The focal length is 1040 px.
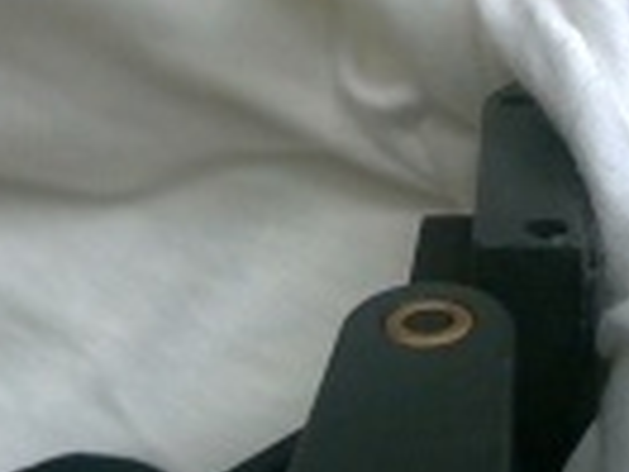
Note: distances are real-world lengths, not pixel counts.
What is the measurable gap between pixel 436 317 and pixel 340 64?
2.47 inches

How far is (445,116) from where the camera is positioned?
125 mm

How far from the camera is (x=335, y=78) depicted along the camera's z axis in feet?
0.438

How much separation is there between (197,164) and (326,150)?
1.7 cm

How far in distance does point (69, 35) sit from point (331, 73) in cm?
3.4

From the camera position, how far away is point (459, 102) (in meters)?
0.122

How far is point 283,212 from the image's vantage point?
139 millimetres

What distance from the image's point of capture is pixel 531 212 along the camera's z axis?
0.083 meters

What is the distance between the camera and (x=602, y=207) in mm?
85

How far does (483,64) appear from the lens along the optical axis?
115 millimetres

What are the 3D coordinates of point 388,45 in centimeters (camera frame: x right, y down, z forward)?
(0.9, -2.3, 12.4)

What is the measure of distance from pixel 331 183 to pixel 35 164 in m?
0.039

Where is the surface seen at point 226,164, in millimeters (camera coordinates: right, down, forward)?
(-11, -10, 143)

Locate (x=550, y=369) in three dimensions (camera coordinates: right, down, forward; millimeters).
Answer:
(19, 11, 81)

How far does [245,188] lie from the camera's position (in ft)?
0.465

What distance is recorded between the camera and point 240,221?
140 mm
